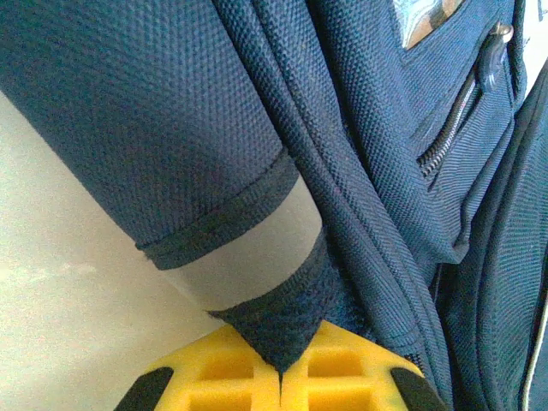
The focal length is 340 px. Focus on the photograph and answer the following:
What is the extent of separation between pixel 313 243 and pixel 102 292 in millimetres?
52

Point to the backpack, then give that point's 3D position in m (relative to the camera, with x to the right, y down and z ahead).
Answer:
(282, 321), at (0.002, 0.023, 0.068)

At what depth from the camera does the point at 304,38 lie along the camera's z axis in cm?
7.4

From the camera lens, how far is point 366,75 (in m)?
0.088

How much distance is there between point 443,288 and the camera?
0.501 ft

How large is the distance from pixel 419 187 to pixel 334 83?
44mm

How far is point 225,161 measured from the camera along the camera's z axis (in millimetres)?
61

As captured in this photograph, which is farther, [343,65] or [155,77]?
[343,65]

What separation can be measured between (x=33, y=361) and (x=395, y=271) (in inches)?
3.60

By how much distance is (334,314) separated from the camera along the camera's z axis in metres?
0.096

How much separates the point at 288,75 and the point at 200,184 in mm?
31

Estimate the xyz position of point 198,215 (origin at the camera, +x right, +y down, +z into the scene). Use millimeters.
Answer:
(-14, 1, 63)

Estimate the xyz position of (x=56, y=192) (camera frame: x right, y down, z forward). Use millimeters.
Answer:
(-48, -3, 74)

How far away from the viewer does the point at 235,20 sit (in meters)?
0.064

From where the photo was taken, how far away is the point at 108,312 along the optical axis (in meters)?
0.082

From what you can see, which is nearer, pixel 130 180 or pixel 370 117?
pixel 130 180

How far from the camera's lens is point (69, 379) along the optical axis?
7.6 cm

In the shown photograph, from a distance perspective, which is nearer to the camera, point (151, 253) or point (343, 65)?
point (151, 253)
